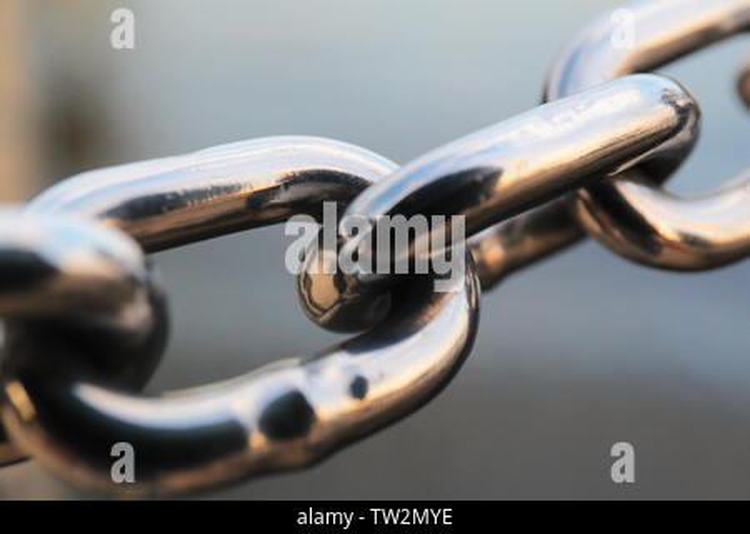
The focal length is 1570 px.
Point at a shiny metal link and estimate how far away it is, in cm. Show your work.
Pixel: (514, 182)
Edge pixels: (300, 296), (684, 92)
Size in pixels = sqrt((684 - 300)**2 + (296 - 92)**2) = 435 px
Physical size ~ 4.5 cm
Distance from the camera = focal length * physical size / size in pixels = 1570 * 4.5 / 435 = 16.2 cm
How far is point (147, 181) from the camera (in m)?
0.154
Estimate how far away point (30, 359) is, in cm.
14.2
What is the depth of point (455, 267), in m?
0.161
